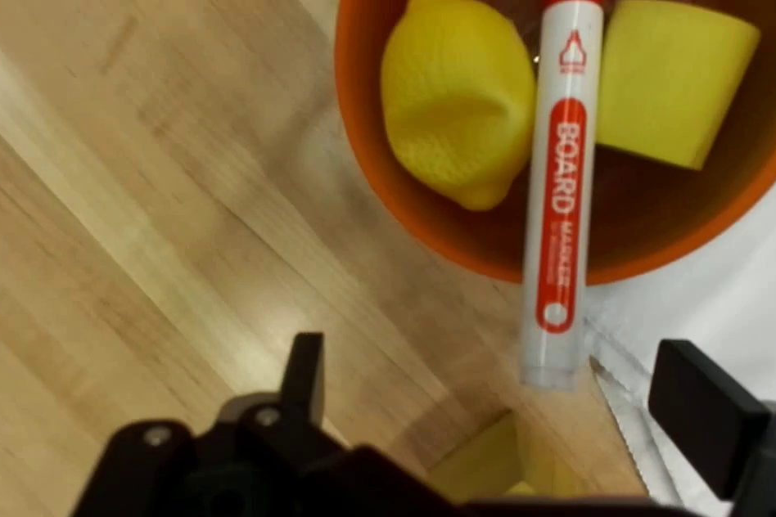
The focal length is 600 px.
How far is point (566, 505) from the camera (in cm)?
9.4
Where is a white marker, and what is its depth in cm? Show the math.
Pixel: (561, 192)
Edges: (528, 192), (590, 195)
Size in the image = sqrt((590 - 528)**2 + (195 - 192)**2) = 62 px
True size ~ 1.6 cm
Depth = focal length * true size / size in the image = 600 * 1.6 / 62 = 15.5 cm
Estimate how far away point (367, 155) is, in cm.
17.0
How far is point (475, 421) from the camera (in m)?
0.259
